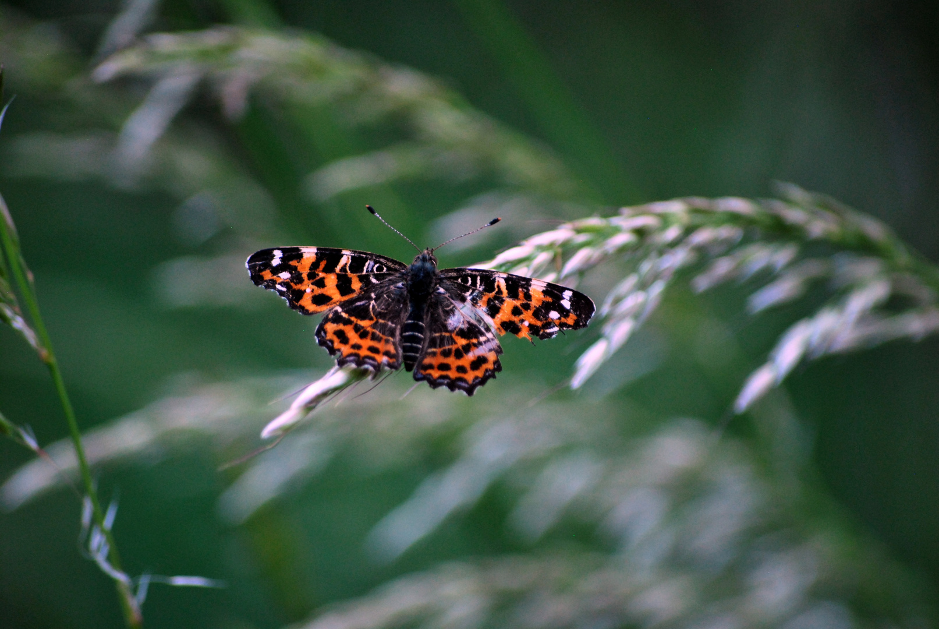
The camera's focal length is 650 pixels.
length the butterfly at [416, 310] please
Use centimeters. A rough figure will do. Just the number.
=> 3
Can you tell how far the butterfly at [416, 310] is from the camera, in centimeters? A rough figure will do. Just the number.
=> 7
